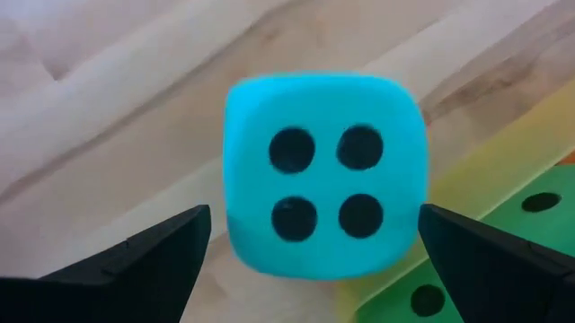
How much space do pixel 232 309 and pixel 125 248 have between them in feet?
0.468

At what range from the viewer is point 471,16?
18.2 centimetres

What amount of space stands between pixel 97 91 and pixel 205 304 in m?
0.149

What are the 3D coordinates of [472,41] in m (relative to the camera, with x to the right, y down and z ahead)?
(0.116, -0.078, 0.184)

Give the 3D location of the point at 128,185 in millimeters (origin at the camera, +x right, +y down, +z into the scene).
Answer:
(-100, 13, 178)

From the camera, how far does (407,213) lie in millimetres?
105

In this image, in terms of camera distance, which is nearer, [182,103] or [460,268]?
[460,268]

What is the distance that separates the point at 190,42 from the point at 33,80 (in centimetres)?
9.4

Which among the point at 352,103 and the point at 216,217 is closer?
the point at 352,103

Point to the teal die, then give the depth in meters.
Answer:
(324, 175), 0.103 meters

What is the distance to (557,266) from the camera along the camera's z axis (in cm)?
6.2

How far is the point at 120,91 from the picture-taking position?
0.173 metres

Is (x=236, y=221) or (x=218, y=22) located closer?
(x=236, y=221)

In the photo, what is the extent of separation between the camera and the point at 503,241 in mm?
74

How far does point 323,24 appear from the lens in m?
0.177

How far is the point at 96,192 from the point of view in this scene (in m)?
0.178

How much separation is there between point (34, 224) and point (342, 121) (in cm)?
19.8

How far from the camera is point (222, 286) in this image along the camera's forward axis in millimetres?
189
